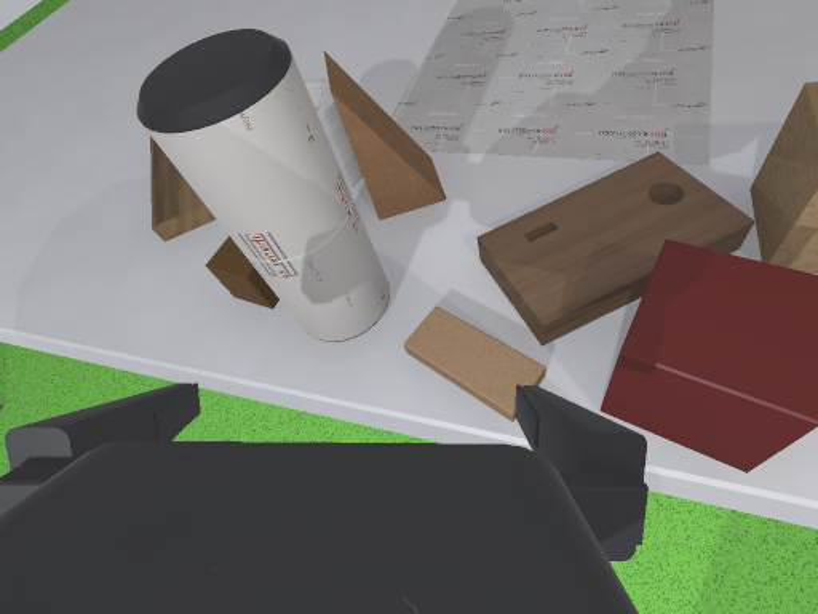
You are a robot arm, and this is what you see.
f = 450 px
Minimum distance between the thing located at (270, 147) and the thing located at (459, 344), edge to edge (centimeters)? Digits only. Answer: 2.3
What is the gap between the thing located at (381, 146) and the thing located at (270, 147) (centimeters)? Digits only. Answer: 3.7
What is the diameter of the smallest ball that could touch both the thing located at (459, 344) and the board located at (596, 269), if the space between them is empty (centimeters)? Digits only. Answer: 1.2
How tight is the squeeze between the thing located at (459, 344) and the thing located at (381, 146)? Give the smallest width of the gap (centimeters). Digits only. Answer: 8.2
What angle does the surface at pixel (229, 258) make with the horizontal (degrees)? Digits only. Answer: 0
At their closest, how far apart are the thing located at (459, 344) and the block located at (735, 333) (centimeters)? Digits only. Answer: 2.5
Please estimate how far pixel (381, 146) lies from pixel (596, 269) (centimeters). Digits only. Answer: 12.7
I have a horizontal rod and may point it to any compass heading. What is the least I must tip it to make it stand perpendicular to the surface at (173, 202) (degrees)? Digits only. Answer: 89
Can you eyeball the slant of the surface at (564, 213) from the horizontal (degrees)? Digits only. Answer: 0
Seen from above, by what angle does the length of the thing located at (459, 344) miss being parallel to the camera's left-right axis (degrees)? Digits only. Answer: 40
